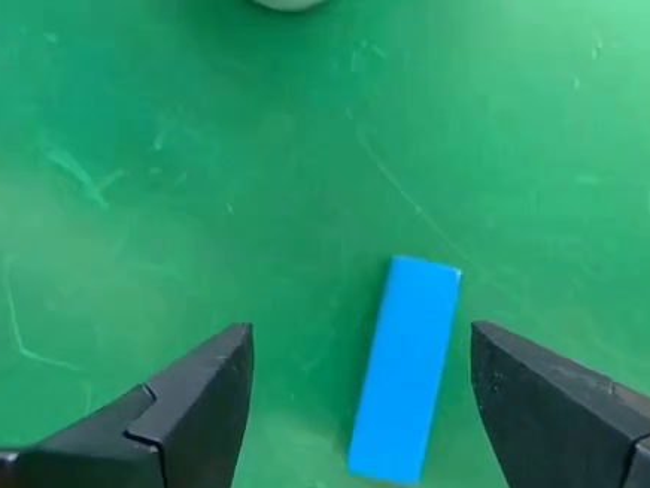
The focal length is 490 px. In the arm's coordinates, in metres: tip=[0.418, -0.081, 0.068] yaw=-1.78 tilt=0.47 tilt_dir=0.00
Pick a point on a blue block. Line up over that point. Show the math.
Blue block: at (404, 370)
Going straight down, the gripper lands at: (374, 335)
Gap right in the image ≈ 0.010 m
Gap up in the image ≈ -0.012 m
Image right, in the arm's axes = (cos(yaw), sin(yaw)) = (cos(-1.78), sin(-1.78)) = (-0.208, -0.978)
Image up, in the arm's axes = (-sin(yaw), cos(yaw)) = (0.978, -0.208)
Move = gap right × image right + gap up × image up = 0.010 × (-0.208, -0.978) + (-0.012) × (0.978, -0.208) = (-0.014, -0.007) m
Goal = tip + move = (0.418, -0.081) + (-0.014, -0.007) = (0.404, -0.088) m
Length of the move = √((-0.014)² + (-0.007)²) = 0.016 m
Already lined up (within 0.02 m)? 0.016 < 0.02, so yes
